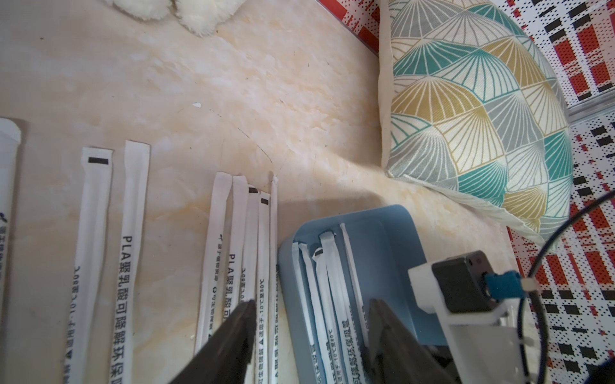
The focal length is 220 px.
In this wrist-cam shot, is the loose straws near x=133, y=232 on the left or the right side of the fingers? Pretty sure it's left.
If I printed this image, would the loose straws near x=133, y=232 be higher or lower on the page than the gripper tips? The loose straws near x=133, y=232 is higher in the image.
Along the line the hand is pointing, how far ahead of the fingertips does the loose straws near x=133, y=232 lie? I'd say 58 millimetres.
